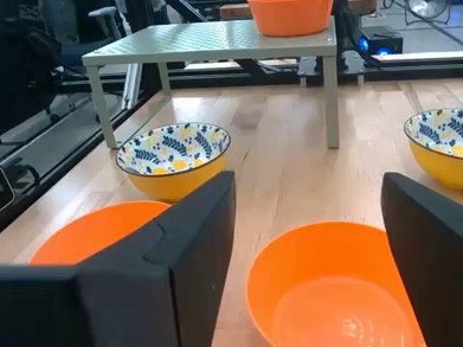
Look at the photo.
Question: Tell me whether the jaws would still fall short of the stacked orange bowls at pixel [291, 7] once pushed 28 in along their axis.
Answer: no

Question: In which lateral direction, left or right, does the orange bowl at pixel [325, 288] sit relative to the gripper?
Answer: right

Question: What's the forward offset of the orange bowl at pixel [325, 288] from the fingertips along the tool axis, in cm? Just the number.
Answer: 13.0

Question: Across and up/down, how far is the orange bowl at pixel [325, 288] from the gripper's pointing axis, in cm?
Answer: 2.9 to the right; 15.1 down

